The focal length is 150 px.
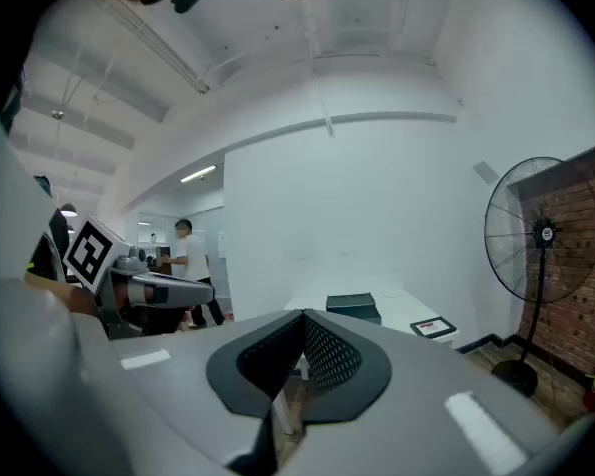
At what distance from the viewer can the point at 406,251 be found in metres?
0.900

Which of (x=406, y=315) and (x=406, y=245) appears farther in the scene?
(x=406, y=245)

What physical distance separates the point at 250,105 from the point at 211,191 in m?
2.936

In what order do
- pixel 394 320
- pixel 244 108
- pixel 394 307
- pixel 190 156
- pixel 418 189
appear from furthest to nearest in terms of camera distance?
1. pixel 190 156
2. pixel 244 108
3. pixel 418 189
4. pixel 394 307
5. pixel 394 320

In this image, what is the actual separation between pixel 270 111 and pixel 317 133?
573 millimetres

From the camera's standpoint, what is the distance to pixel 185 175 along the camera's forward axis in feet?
5.590

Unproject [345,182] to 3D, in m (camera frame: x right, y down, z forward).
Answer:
(0.350, -0.410, 1.041)

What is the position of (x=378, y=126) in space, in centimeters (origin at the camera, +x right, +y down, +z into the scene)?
(65.7, -92.9, 98.3)

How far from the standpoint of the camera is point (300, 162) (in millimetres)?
1144

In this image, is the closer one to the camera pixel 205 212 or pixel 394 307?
pixel 394 307

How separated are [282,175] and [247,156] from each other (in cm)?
44.9

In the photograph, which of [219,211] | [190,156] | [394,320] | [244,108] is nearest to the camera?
[394,320]

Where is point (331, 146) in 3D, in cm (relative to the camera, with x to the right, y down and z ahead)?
(26.5, -73.4, 108.2)

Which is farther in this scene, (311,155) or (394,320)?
(311,155)

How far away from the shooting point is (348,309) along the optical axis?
662 mm

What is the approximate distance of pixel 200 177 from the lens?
3537 millimetres

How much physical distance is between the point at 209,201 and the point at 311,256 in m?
3.698

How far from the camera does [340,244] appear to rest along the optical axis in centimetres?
103.0

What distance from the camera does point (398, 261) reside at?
91.2cm

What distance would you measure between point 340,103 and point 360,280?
1470mm

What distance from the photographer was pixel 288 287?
1.117 m

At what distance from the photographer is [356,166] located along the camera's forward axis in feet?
3.356

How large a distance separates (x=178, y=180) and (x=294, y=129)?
1.778 m
